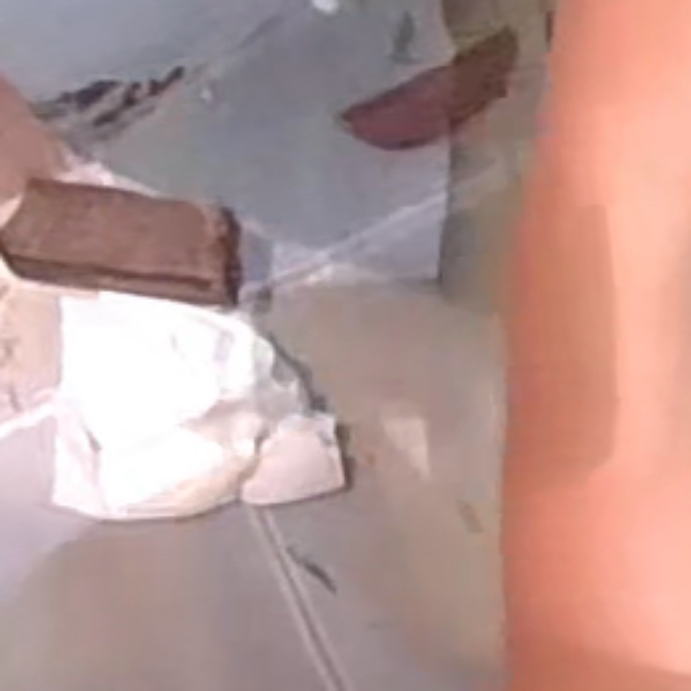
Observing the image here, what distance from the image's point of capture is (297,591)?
0.776 meters

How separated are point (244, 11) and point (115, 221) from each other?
124 mm

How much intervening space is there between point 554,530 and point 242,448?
505mm

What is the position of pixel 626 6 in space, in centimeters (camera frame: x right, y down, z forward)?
(4.7, -5.7, 27.5)

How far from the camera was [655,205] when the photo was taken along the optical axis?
0.891ft

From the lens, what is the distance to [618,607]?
0.956 ft

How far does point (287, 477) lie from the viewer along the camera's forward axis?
77.9cm

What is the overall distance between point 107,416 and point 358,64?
0.735ft

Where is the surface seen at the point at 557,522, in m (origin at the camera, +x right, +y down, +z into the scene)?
(0.038, 0.032, 0.295)

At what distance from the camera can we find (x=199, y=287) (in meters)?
0.795

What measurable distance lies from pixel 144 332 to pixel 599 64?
54.5 centimetres

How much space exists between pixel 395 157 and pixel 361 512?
0.194 m

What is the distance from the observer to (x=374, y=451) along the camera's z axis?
2.633 ft

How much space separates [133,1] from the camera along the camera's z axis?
2.491ft

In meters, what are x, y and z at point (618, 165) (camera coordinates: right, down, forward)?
(0.046, -0.030, 0.272)

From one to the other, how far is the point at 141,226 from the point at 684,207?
1.978 feet

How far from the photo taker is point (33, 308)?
83.7 cm

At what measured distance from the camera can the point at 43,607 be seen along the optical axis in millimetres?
721
